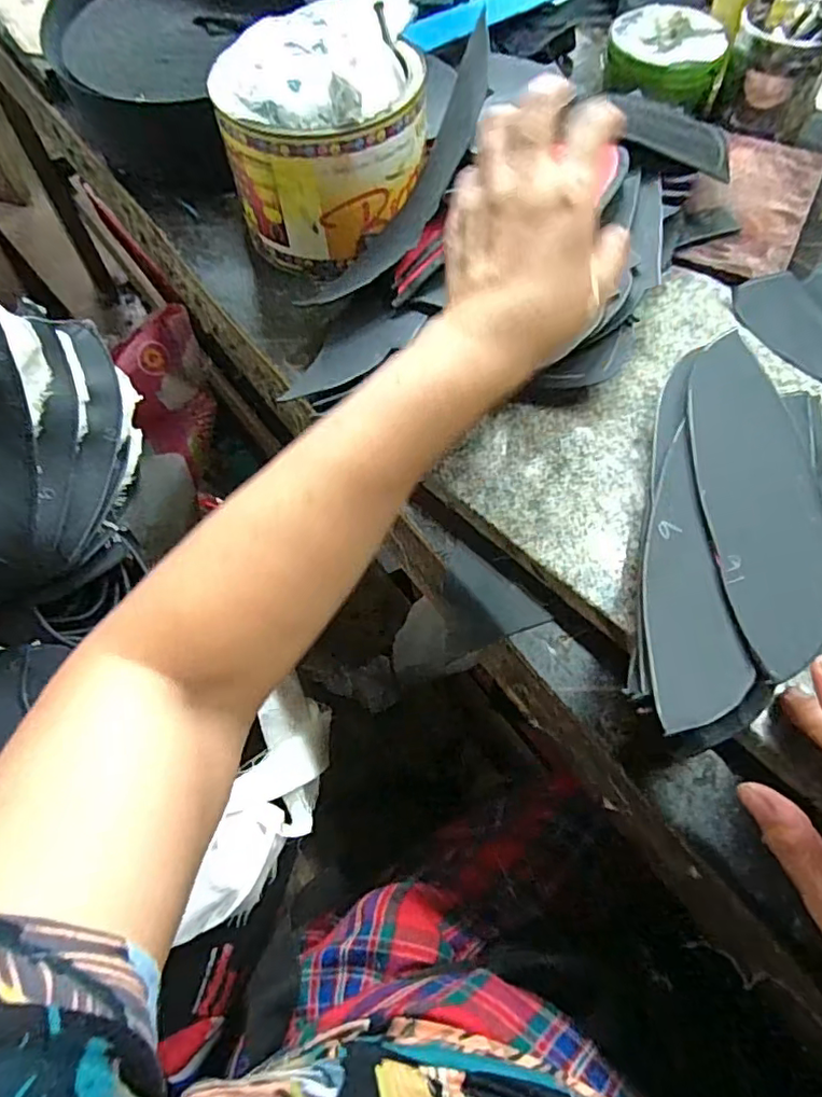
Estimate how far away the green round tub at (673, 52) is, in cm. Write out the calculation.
Endpoints: (606, 35), (724, 69)
Physical span ≈ 11.3 cm
Apparent span = √((724 − 606)² + (69 − 35)²) = 123 px
Focal length ≈ 610 px
Depth = focal length × physical span / apparent span = 610 × 11.3 / 123 = 56.0 cm
